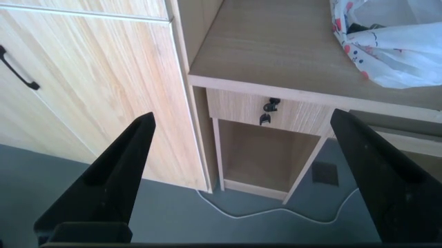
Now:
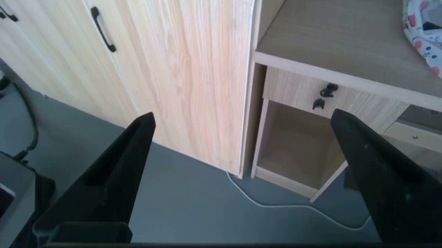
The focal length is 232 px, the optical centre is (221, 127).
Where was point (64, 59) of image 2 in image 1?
out of view
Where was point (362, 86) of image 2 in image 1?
[301, 97]
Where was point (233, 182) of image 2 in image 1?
[204, 199]
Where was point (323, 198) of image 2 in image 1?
[294, 198]
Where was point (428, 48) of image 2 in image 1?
[355, 52]
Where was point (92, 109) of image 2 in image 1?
[36, 148]
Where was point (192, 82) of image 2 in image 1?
[132, 111]
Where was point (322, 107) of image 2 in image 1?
[269, 121]
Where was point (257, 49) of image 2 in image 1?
[190, 72]
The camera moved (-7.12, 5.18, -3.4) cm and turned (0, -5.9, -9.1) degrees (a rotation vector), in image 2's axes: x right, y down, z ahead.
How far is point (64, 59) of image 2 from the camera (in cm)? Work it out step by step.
In image 1: out of view, so can't triangulate
Depth: about 82.3 cm
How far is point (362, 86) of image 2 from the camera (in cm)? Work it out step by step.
In image 1: (301, 97)
Lens distortion: small
With the camera's turn undone = (301, 97) rotated by (0, 5.9, 9.1) degrees = (333, 111)
Shift in x = 333 - 362 = -29 px
Pixels from centre = 333 - 221 = 112 px
Depth = (focal length * move right - pixels from centre * move ahead) / shift = (232 * (-7.12) - 112 * (-3.4)) / (-29) = (-1651.84 - (-380.8)) / (-29) = -1271.04 / (-29) = 43.8 cm
